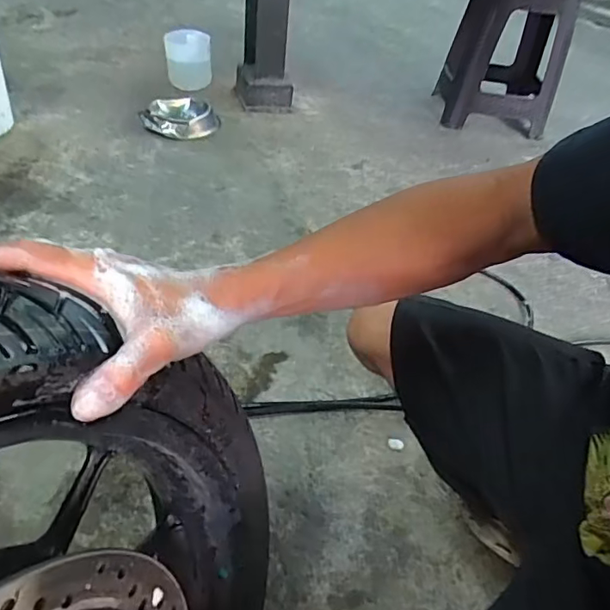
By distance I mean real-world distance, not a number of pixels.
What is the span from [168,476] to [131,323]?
0.530ft

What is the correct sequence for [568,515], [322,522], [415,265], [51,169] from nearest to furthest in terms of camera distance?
[415,265], [568,515], [322,522], [51,169]

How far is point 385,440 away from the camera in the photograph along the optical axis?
0.807 m

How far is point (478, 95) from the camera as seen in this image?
66.71 inches

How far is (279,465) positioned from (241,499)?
331mm

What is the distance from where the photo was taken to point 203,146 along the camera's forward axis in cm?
145.8

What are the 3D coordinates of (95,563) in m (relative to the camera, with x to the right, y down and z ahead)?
(-0.119, 0.148, 0.293)

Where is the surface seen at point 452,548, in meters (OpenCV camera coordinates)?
(0.191, 0.318, 0.692)

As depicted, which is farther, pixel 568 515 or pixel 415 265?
pixel 568 515

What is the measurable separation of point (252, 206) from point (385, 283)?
956 millimetres

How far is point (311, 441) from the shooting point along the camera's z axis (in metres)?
0.790

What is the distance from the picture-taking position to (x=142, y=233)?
44.37 inches

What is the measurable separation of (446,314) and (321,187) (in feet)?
2.689

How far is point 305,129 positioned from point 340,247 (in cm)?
132.2

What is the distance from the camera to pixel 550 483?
498 millimetres

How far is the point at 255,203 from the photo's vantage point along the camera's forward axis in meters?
1.293

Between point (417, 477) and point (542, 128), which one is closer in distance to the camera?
point (417, 477)

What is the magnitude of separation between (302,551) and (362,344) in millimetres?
285

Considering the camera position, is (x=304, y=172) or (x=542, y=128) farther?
(x=542, y=128)

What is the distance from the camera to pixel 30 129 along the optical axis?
1.461m

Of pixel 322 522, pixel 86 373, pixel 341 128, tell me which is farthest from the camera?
pixel 341 128

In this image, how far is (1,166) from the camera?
129.4 centimetres

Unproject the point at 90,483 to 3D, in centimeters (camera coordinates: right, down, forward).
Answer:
(-14.3, 11.9, 34.2)
